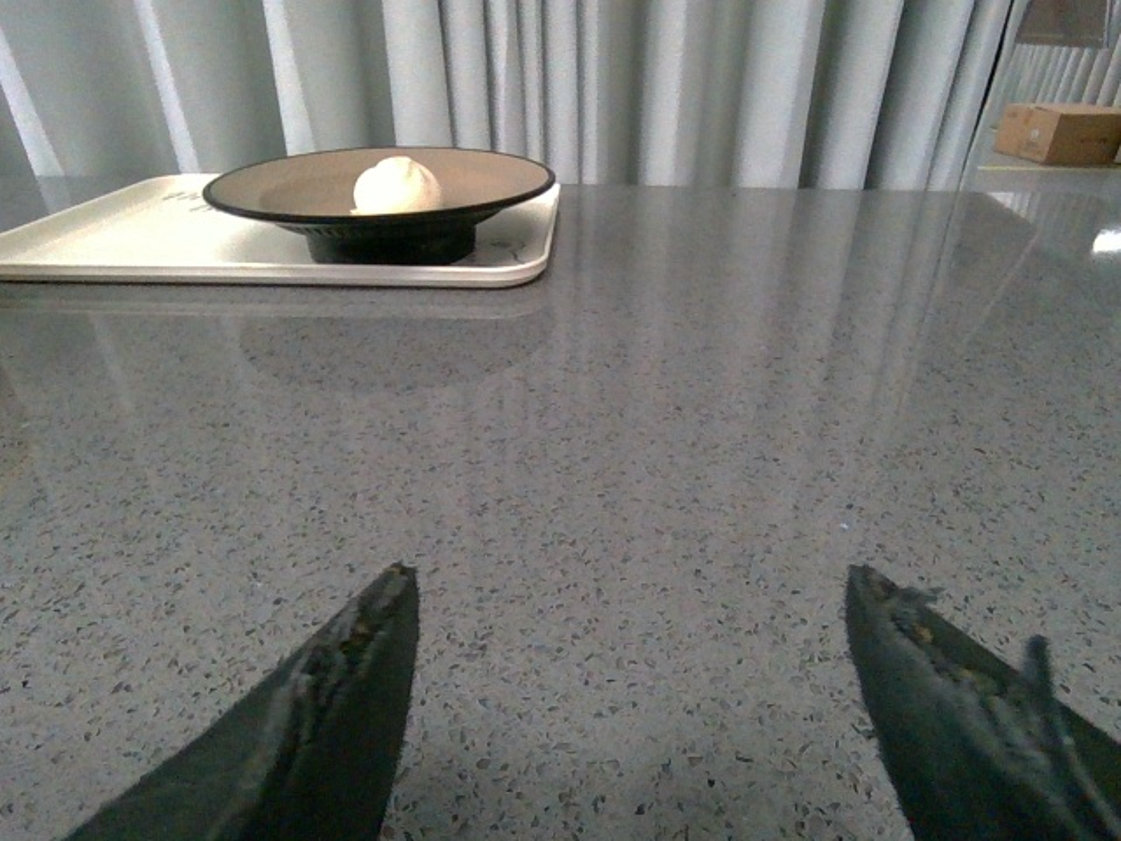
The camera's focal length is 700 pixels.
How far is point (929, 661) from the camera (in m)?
0.080
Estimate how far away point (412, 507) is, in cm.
23.5
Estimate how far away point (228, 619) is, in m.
0.191
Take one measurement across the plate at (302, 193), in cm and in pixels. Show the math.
Physical size ≈ 17.1 cm
Edges: (212, 205), (510, 205)
Size in the image = 510 - 212 = 298 px
